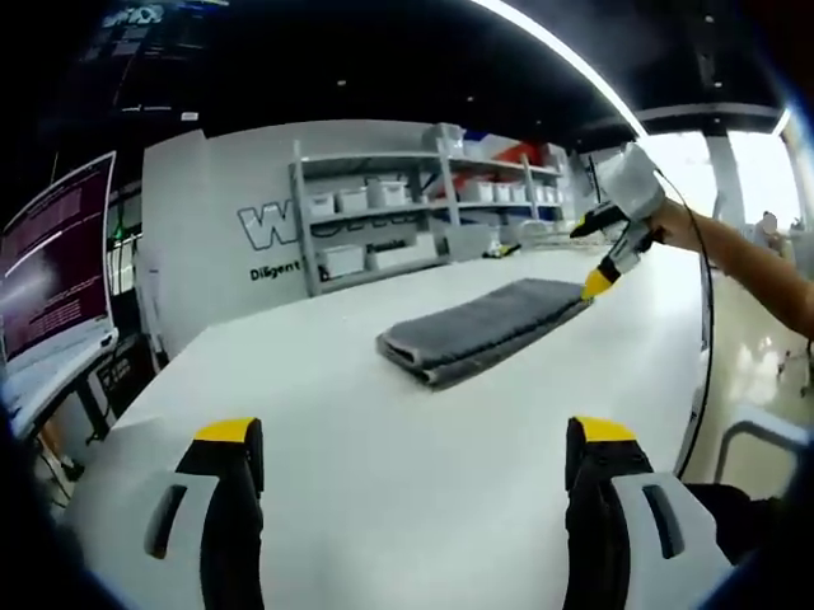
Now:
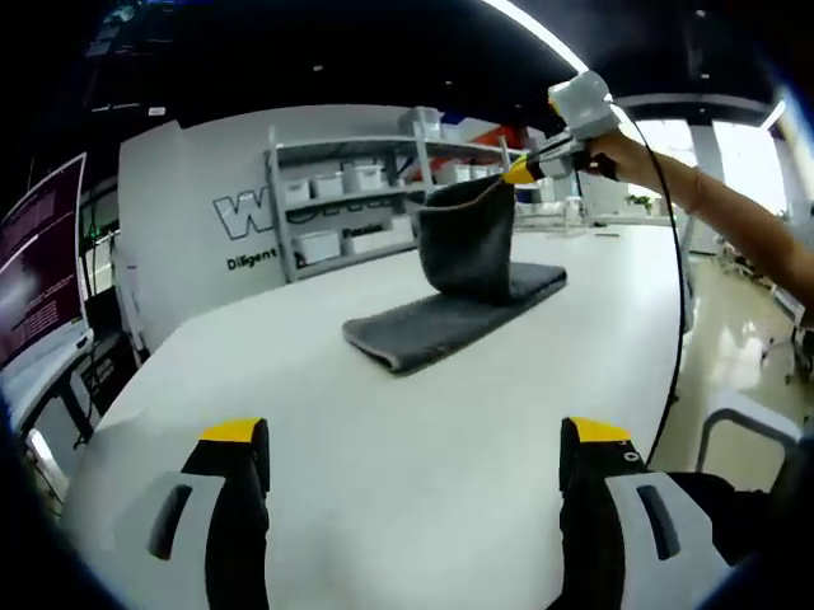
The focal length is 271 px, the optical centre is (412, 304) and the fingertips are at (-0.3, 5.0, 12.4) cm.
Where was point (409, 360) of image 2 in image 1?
[446, 373]
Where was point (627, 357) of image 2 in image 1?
[650, 372]
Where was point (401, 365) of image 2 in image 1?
[437, 377]
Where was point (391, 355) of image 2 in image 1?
[428, 367]
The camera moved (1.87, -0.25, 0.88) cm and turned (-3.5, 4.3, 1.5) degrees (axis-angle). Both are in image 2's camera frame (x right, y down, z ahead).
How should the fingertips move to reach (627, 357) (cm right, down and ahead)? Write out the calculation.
Same point in image 1: (650, 372)
Lens distortion: too large to triangulate
Depth by eye: about 18.7 cm
Right of the camera: about 19.8 cm
Down from the camera: about 4.9 cm
Offset = (right, down, depth) - fingertips = (19.8, 4.9, 18.7) - (-0.3, 5.0, 12.4) = (20.1, -0.1, 6.3) cm
Would the fingertips close on that exact spot? no
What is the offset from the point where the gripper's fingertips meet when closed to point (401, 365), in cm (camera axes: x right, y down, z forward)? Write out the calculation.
Same point in image 1: (437, 377)
Lens distortion: too large to triangulate
Depth by eye: about 25.6 cm
Right of the camera = (x - centre x) * depth / focal length = (401 - 412) * 25.6 / 271 = -1.0 cm
Down from the camera = (y - centre y) * depth / focal length = (365 - 304) * 25.6 / 271 = 5.8 cm
Offset = (right, down, depth) - fingertips = (-1.0, 5.8, 25.6) - (-0.3, 5.0, 12.4) = (-0.7, 0.8, 13.2) cm
Would the fingertips close on that exact spot? no
